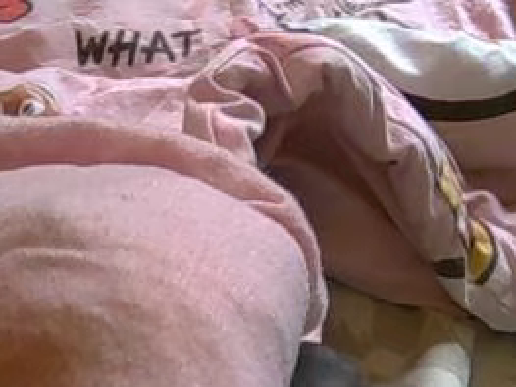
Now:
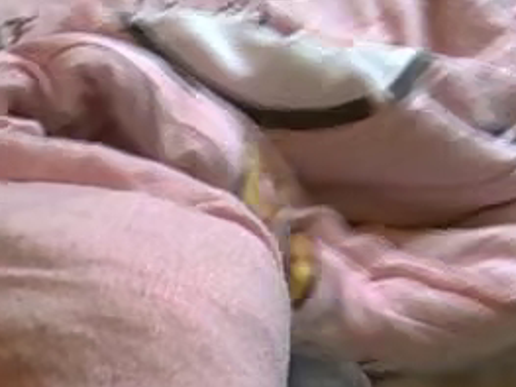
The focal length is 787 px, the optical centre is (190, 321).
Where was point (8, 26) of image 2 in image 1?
[176, 39]
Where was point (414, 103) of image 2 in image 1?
out of view
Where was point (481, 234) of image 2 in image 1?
out of view
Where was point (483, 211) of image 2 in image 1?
out of view
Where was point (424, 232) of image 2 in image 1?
out of view
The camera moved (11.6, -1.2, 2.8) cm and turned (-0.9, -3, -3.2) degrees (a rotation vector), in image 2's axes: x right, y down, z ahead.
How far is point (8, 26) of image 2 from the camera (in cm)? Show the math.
Same point in image 1: (176, 39)
Lens distortion: small
With the camera's turn undone = (176, 39) rotated by (0.9, 3, 3.2) degrees = (233, 26)
Parallax in x = 233 − 8 = 225 px
Pixels from centre = 233 − 190 = 43 px
Depth = (focal length × move right − pixels from centre × move ahead) / parallax = (787 × 11.6 − 43 × 2.8) / 225 = (9129.2 − 120.4) / 225 = 9008.8 / 225 = 40.0 cm
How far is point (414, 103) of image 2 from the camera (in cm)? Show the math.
Same point in image 1: out of view, so can't triangulate
Estimated depth ≈ 36.5 cm
